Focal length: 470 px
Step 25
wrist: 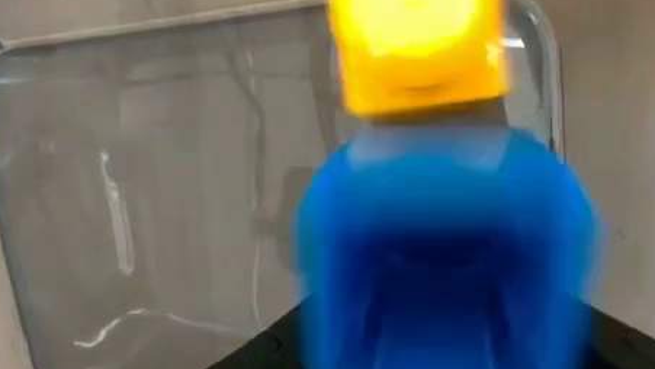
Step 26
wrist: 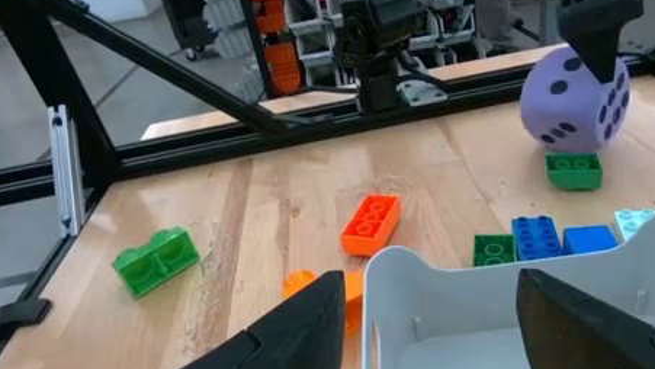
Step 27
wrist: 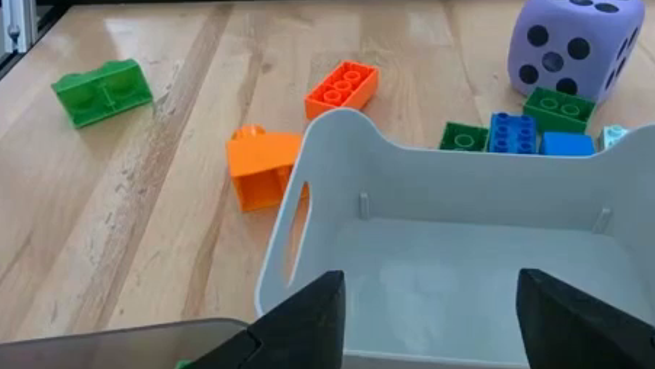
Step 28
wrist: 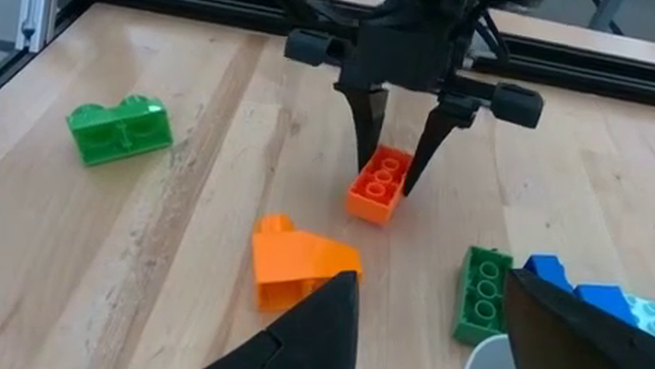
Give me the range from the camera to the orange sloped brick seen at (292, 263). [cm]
28.0

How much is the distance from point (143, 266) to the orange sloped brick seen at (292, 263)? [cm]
9.8

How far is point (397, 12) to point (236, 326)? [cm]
20.9

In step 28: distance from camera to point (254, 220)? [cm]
34.1

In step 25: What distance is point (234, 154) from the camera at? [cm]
14.4

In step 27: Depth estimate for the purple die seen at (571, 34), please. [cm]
32.6

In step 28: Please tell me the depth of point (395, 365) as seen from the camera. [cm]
27.1

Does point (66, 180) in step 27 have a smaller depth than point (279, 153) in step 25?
No

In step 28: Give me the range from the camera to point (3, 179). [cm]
34.6

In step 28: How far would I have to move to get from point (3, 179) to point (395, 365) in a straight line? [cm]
29.1

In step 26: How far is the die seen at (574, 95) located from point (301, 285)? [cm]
29.6

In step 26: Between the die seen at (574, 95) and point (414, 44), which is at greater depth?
point (414, 44)

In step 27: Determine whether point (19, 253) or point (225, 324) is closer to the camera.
point (225, 324)

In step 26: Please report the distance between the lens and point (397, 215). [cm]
41.4

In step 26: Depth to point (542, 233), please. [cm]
33.4

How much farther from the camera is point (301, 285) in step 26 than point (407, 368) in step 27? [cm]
19.0

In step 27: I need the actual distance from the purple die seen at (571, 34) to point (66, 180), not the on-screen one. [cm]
37.4

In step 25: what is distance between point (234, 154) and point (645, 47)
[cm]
11.8

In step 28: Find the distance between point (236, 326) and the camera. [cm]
28.2

